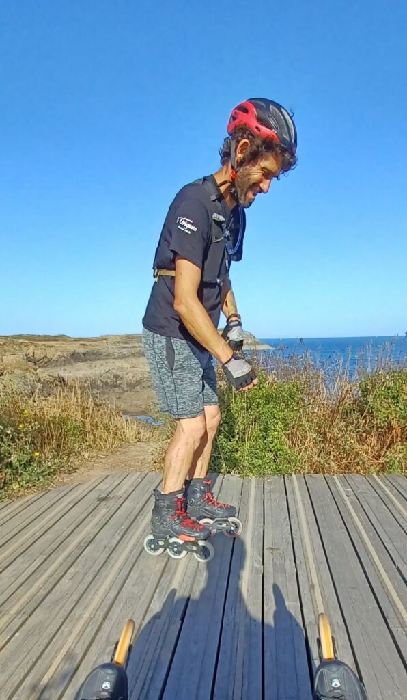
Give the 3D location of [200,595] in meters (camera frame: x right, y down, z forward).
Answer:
(-0.01, 1.14, 2.16)

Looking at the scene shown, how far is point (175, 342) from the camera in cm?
246

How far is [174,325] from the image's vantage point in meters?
2.46

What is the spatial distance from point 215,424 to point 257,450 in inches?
58.8

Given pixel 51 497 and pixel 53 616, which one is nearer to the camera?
pixel 53 616

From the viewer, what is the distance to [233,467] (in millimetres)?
4160

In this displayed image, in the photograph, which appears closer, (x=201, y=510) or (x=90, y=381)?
(x=201, y=510)

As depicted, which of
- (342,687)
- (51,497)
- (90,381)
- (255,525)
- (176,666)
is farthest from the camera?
(90,381)

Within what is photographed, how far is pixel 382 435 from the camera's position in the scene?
4457 millimetres

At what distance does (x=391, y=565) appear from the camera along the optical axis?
239 cm

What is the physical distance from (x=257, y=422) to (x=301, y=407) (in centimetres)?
52

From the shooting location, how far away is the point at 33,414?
495 centimetres

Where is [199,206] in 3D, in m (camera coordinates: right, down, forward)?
(-0.02, -0.70, 2.27)

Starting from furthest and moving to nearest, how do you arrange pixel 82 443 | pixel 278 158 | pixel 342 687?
1. pixel 82 443
2. pixel 278 158
3. pixel 342 687

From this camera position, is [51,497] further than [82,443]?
No

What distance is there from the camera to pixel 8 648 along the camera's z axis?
1.85 metres

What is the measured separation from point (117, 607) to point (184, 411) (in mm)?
951

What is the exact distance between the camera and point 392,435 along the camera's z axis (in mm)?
4371

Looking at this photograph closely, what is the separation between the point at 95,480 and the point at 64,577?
5.41 feet

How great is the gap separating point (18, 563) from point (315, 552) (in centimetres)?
162

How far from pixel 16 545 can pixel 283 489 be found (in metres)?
1.92

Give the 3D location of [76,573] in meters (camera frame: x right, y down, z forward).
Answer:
(-0.66, 1.15, 2.40)

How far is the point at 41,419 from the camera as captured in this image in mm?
4945
